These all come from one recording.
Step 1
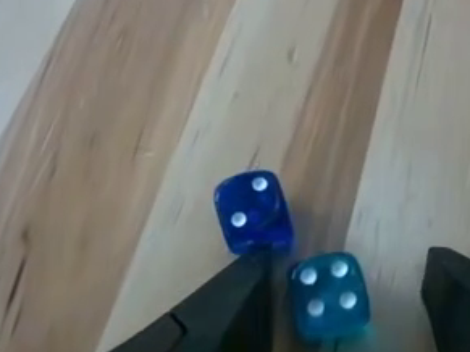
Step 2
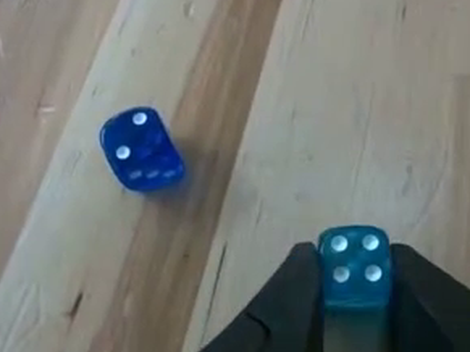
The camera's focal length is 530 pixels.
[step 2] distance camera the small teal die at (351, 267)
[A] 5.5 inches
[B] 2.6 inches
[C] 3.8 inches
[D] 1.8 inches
[C]
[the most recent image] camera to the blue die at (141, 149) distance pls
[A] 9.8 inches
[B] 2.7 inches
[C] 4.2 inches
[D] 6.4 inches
[C]
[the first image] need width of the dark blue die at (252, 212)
0.5 inches
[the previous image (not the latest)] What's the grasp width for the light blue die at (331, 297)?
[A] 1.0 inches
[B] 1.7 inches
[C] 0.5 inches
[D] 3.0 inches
[C]
